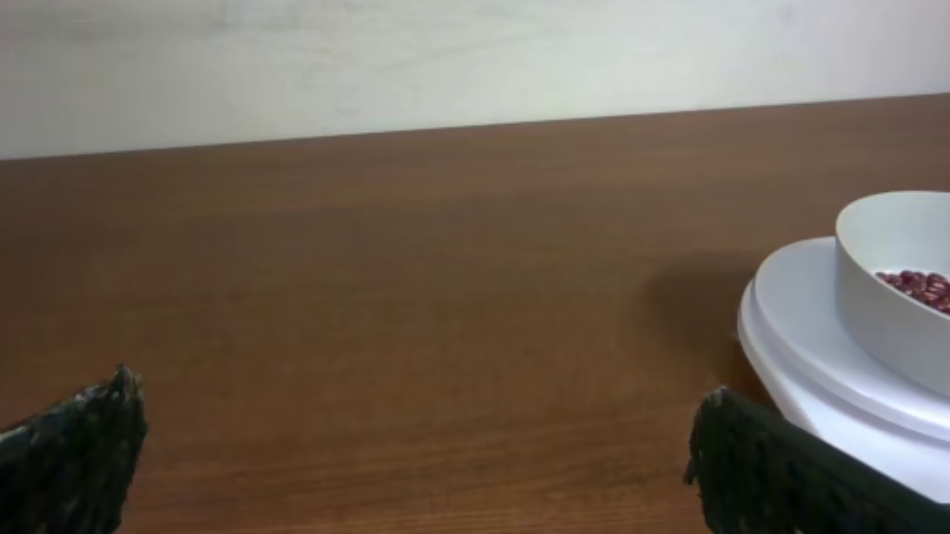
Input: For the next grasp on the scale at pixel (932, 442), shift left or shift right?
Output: Right.
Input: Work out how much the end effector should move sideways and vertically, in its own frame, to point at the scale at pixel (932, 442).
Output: Right 8.4 inches and down 4.9 inches.
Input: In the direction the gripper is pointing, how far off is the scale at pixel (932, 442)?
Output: ~4.2 inches.
